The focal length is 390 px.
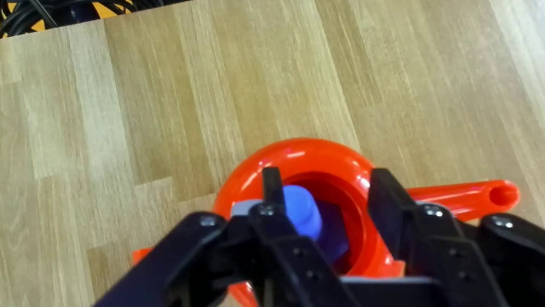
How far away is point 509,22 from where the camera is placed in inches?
12.53

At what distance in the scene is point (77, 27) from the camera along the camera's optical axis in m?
0.290

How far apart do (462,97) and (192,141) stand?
0.207m

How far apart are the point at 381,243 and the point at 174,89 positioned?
18.2cm

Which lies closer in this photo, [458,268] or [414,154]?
[458,268]

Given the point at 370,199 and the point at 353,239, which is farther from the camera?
the point at 353,239

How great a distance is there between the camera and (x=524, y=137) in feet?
0.985

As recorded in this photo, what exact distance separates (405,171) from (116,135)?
21.2 centimetres

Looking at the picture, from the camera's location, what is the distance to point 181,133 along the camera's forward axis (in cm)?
28.3

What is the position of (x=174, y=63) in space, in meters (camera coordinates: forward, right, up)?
(0.292, -0.074, 0.068)

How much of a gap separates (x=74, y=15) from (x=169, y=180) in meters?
0.179

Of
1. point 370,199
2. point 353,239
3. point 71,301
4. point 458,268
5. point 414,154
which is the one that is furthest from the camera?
point 414,154

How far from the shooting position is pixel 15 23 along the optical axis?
0.314 m

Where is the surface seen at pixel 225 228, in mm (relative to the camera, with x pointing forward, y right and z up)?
(118, -14, -23)

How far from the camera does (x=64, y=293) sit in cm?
25.8

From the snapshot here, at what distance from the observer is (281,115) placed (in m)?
0.291

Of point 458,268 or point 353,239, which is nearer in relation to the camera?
point 458,268

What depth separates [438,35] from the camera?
31.2 cm

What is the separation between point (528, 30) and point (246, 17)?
8.85 inches

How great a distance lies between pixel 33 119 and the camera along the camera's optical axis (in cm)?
27.6

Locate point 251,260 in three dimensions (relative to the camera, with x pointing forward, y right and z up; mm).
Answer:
(120, -6, -33)

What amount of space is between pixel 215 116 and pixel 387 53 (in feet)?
0.468

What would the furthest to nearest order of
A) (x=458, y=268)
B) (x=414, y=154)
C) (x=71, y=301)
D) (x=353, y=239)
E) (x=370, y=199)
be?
1. (x=414, y=154)
2. (x=71, y=301)
3. (x=353, y=239)
4. (x=370, y=199)
5. (x=458, y=268)
